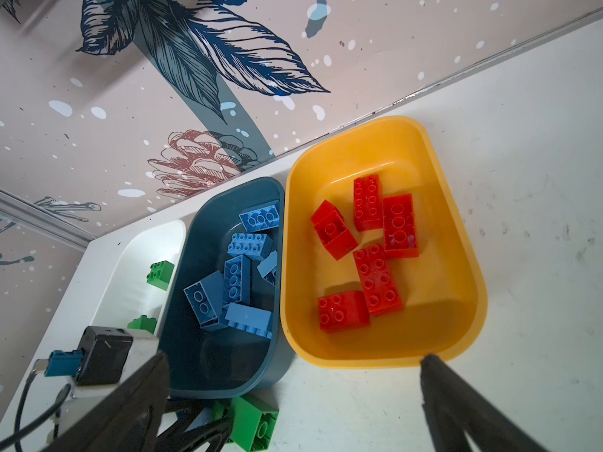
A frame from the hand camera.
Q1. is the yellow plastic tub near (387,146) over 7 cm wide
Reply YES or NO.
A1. YES

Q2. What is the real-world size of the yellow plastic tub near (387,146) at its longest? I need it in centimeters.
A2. 24.9

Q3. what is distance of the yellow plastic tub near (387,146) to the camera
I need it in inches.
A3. 12.5

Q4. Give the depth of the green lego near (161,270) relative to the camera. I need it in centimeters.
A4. 40.5

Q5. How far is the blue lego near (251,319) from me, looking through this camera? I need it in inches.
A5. 11.4

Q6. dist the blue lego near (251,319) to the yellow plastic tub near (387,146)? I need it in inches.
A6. 10.0

